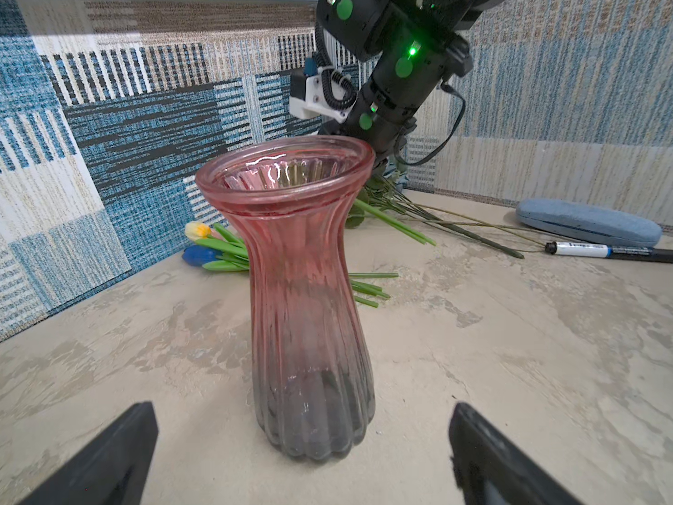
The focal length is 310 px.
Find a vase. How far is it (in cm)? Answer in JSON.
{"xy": [281, 217], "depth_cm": 14.2}
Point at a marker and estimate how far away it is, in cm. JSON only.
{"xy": [566, 249], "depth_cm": 41.6}
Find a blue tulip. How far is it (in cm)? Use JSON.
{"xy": [199, 255], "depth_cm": 49.4}
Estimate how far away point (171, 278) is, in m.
0.494
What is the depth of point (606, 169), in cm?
49.0
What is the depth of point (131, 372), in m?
0.344
